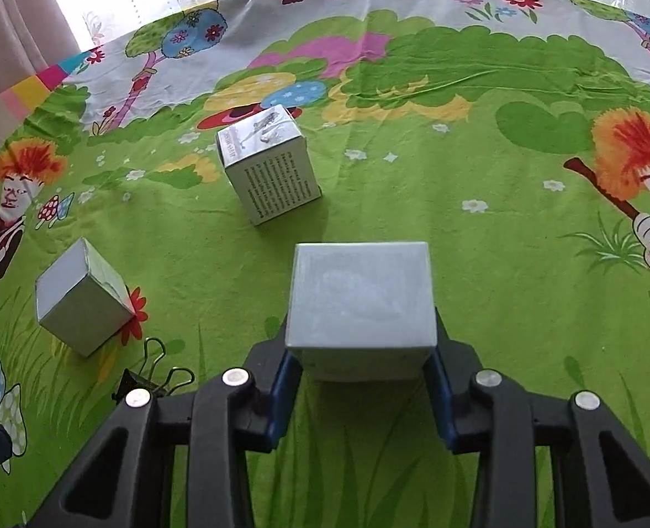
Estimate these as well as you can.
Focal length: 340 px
the spot at (625,104) z-depth (cm) = 16
depth at the spot at (536,322) (cm) = 12
range to the spot at (481,148) (cm) = 17
the spot at (244,27) camera range (cm) = 32
range offset the spot at (547,32) behind the spot at (493,388) (cm) = 14
viewer distance to the spot at (542,404) (cm) = 7
